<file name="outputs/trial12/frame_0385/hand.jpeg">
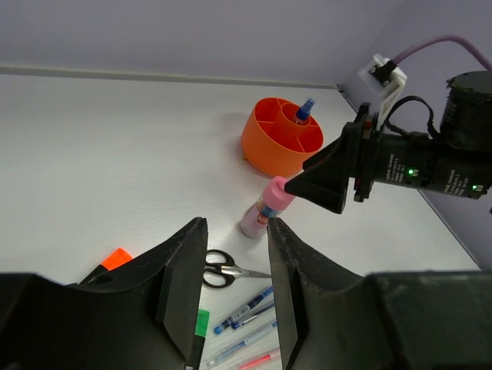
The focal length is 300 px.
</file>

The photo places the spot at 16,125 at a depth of 455 mm.
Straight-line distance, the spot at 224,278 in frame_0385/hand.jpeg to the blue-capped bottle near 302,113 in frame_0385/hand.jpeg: 313 mm.
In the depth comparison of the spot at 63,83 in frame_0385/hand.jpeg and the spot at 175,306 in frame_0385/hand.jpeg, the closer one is the spot at 175,306 in frame_0385/hand.jpeg.
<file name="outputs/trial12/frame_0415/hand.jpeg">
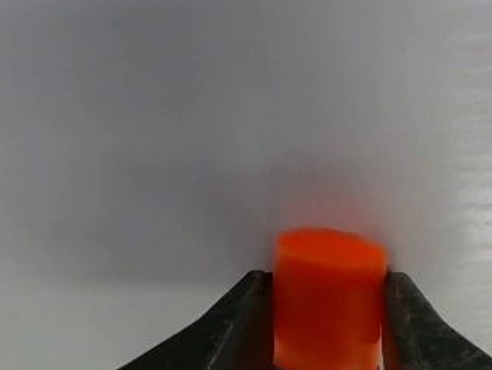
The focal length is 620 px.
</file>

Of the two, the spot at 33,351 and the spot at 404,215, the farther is the spot at 33,351.
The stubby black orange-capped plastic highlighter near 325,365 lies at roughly 140 mm from the camera.
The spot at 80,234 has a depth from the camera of 160 mm.
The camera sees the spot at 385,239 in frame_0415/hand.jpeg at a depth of 143 mm.
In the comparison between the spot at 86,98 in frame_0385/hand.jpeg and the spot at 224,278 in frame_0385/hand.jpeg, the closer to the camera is the spot at 224,278 in frame_0385/hand.jpeg.
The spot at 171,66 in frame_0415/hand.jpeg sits 139 mm from the camera.
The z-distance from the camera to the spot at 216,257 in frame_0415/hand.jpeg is 155 mm.
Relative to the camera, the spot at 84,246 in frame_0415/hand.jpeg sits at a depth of 161 mm.
